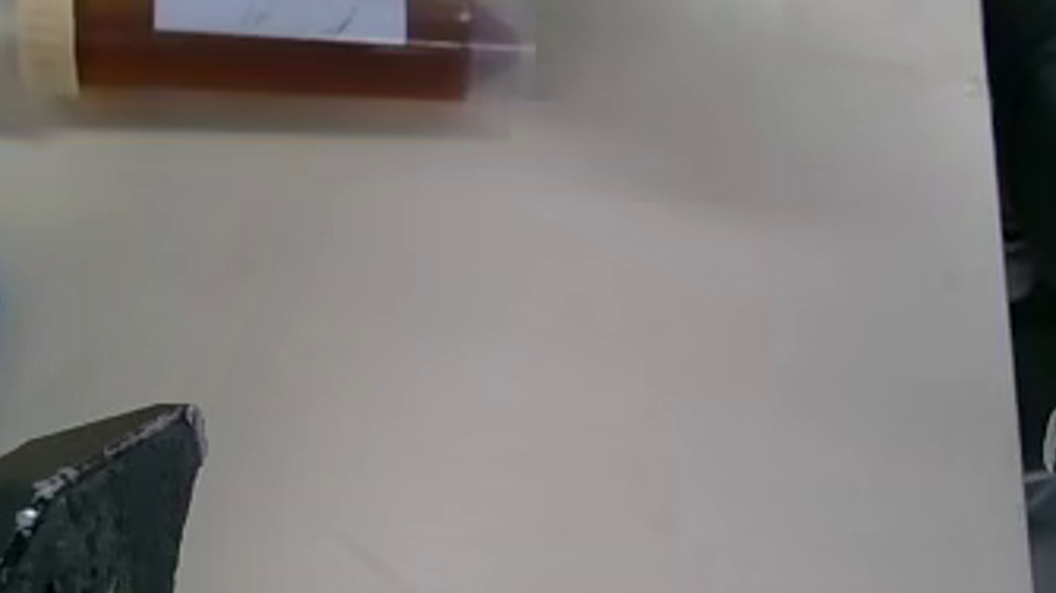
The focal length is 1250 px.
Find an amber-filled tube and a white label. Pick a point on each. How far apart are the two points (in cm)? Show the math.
Amber-filled tube: pixel (115, 36), depth ≈ 27.5 cm
White label: pixel (241, 4), depth ≈ 28.1 cm
Difference in the image plane ≈ 2.8 cm
Depth difference = 28.1 - 27.5 = 0.6 cm
Distance = √(difference in the image plane² + depth difference²) = √(2.8² + 0.6²) = 2.9 cm
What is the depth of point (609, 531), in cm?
25.6
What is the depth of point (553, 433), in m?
0.268
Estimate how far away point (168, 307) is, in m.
0.269
